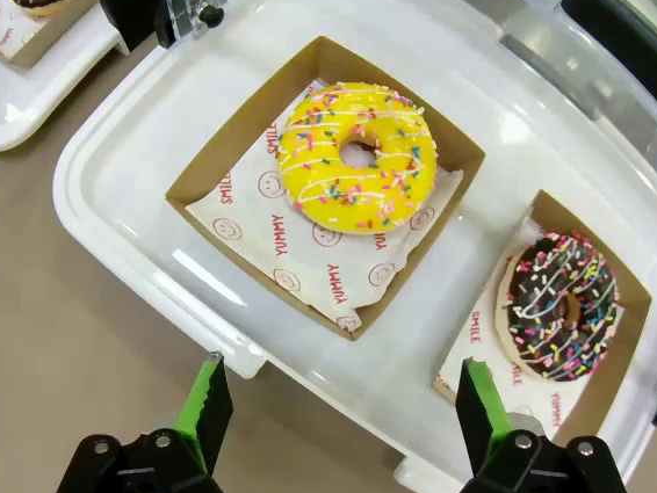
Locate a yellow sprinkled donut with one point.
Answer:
[356, 156]

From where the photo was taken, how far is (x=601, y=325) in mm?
224

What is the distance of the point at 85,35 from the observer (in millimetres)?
251

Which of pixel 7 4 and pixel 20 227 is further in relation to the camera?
pixel 7 4

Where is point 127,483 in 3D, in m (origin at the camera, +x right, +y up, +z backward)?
(-0.053, -0.063, -0.090)

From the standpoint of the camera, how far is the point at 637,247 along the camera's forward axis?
0.929ft

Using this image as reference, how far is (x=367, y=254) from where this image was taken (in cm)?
25.1

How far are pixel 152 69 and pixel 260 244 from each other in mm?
135

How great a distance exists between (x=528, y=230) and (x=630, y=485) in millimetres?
243

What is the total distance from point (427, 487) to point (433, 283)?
12.4 centimetres

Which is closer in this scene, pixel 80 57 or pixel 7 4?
pixel 80 57

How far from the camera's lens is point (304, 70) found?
0.829ft

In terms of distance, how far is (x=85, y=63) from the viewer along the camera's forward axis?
23.3 cm

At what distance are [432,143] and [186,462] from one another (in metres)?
0.207

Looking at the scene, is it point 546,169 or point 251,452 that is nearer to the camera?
point 251,452

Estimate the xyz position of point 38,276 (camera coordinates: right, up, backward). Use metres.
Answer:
(-0.190, -0.019, -0.231)

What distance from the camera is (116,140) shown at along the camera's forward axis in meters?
0.238

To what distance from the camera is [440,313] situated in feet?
0.821
